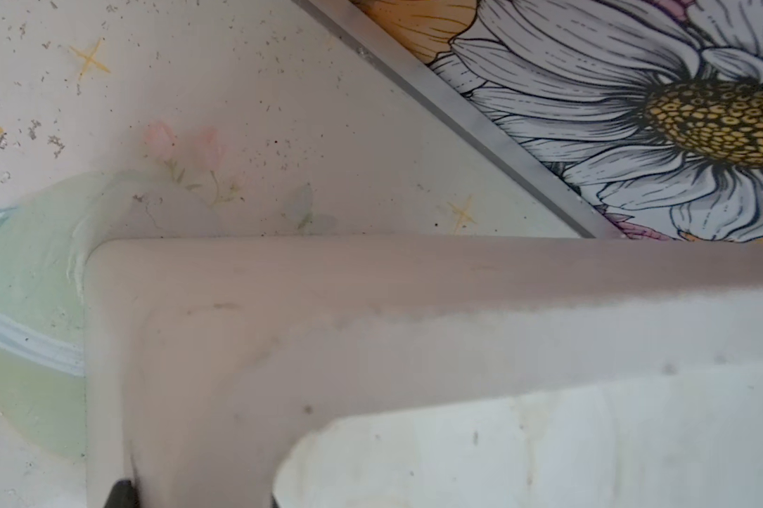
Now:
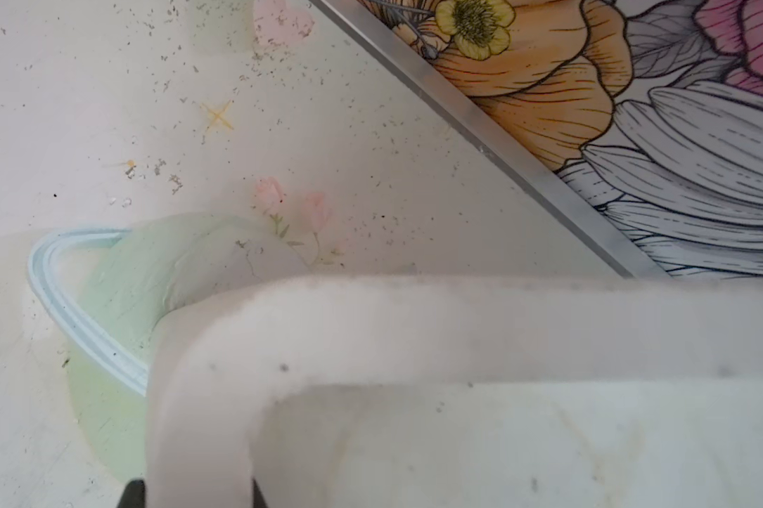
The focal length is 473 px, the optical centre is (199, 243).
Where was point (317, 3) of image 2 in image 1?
out of view
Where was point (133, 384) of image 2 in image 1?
[53, 363]
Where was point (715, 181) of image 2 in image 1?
[560, 67]
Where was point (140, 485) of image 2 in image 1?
on the gripper
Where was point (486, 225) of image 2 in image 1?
[372, 133]
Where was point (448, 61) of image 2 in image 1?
out of view
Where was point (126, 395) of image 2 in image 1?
[48, 376]
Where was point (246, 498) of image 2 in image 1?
moved
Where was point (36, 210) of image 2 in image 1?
out of view
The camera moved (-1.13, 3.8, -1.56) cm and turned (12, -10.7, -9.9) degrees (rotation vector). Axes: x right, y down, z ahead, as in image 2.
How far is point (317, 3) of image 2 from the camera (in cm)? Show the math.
In image 1: out of view, so can't triangulate
Estimated depth ≈ 39.0 cm
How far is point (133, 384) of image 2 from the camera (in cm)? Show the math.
In image 1: (53, 363)
Lens distortion: small, but non-square pixels can throw off triangulation
Estimated depth ≈ 32.6 cm
